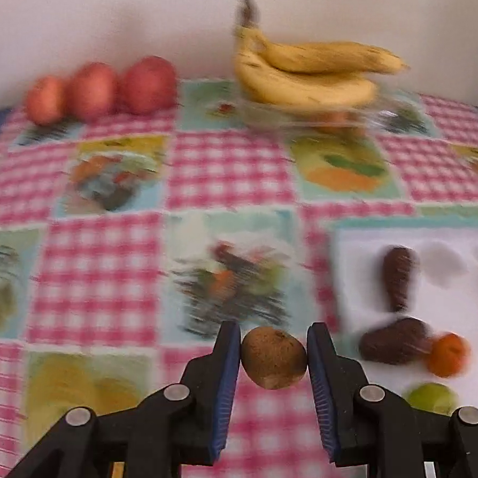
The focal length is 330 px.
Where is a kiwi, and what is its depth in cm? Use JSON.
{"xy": [274, 357], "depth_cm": 11.5}
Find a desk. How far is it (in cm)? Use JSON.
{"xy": [104, 253], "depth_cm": 26.4}
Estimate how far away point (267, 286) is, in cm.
26.4
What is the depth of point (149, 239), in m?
0.275
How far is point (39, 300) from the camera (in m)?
0.233
